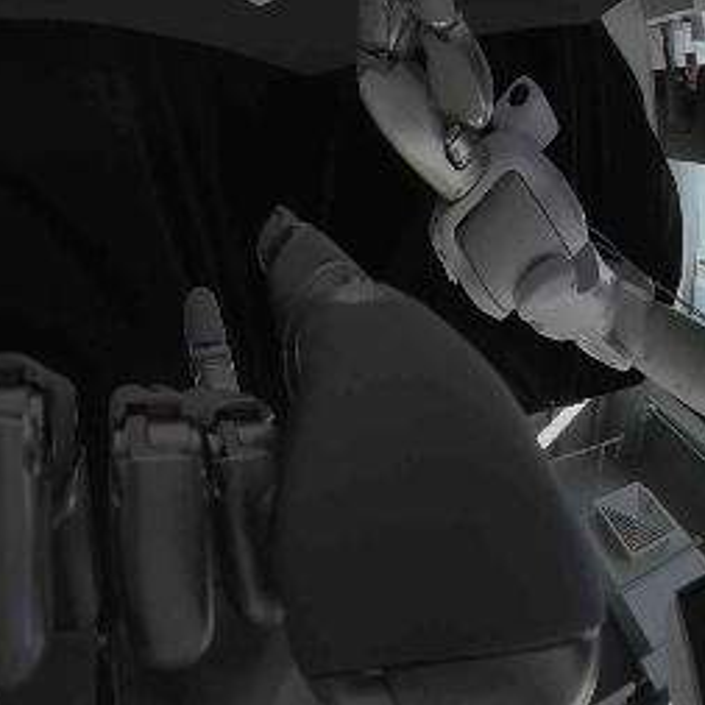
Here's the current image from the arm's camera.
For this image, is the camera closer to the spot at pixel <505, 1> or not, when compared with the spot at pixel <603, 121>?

Yes.

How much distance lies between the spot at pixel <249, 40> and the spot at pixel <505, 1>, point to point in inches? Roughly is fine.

15

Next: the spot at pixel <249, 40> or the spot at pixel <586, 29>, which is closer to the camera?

spot at pixel <249, 40>

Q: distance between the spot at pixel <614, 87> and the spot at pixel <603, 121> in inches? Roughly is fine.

6

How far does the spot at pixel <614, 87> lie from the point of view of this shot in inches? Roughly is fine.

46

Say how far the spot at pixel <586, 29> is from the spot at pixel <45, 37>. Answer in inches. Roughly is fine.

64

